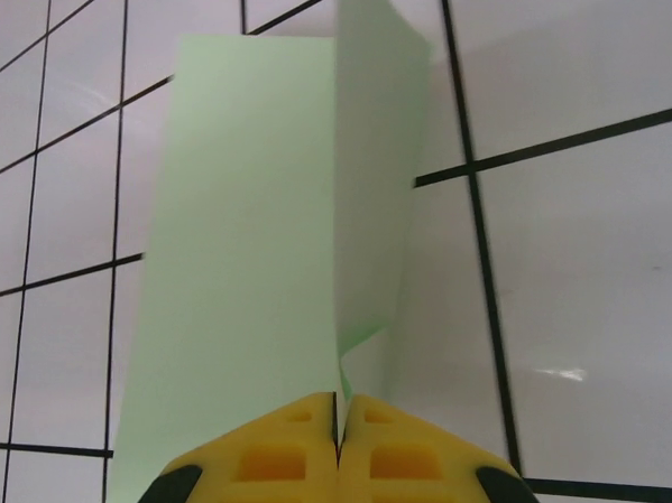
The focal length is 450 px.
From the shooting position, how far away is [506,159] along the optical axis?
0.481 feet

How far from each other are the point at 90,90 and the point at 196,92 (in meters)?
0.12

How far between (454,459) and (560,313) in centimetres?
8.3

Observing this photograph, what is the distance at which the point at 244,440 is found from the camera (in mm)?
71

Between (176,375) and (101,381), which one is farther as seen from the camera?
(101,381)

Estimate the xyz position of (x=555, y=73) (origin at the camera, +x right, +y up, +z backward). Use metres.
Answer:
(0.071, 0.058, -0.143)

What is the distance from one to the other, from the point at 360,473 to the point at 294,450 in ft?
0.04

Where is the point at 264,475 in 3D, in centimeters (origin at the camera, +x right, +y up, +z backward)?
(-1.2, -3.7, -7.2)

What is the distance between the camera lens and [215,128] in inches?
8.51

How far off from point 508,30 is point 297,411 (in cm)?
14.5

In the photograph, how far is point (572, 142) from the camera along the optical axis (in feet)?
0.45

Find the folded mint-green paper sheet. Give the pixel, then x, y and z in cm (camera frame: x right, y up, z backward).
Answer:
(246, 264), at (-3.9, -0.6, -19.2)

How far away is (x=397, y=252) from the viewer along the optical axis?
0.507 ft

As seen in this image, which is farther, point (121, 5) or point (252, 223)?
point (121, 5)

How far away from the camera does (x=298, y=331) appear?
0.17 meters

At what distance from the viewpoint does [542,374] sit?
13.1 cm

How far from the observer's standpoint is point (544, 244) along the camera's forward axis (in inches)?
5.36

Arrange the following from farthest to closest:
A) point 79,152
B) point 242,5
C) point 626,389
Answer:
1. point 79,152
2. point 242,5
3. point 626,389
